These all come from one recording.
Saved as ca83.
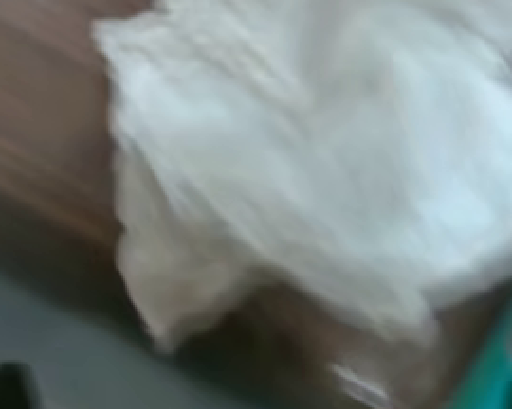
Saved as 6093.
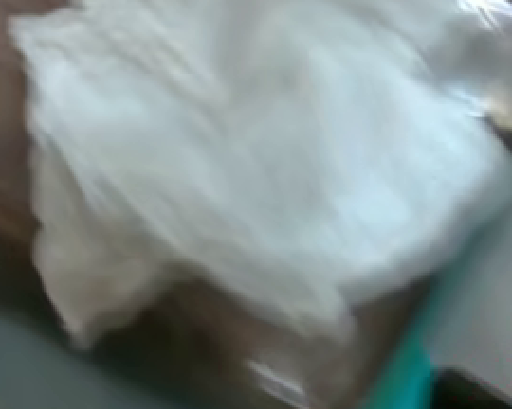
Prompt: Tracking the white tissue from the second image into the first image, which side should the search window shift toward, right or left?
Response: right

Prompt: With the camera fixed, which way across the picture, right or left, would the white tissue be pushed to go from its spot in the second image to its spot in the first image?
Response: right

